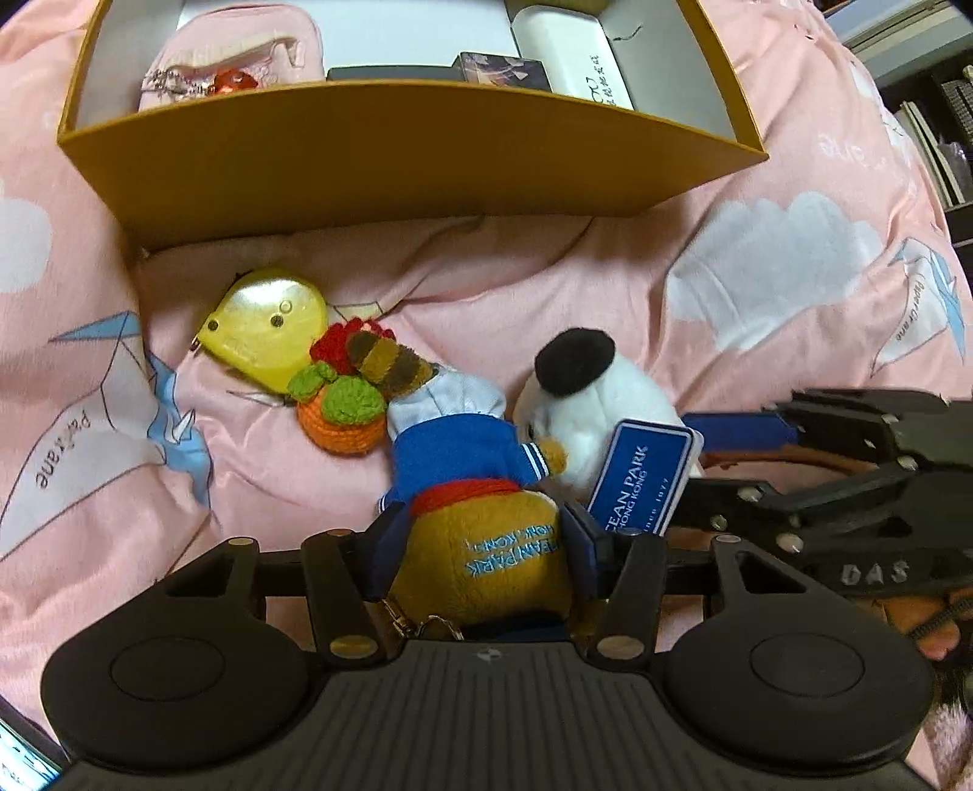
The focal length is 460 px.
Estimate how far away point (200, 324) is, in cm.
17.2
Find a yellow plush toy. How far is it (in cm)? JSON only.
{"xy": [484, 553], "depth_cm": 11.6}
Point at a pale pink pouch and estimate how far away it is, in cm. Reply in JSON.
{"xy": [268, 59], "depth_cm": 13.4}
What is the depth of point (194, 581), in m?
0.071
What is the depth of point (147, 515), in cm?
11.7
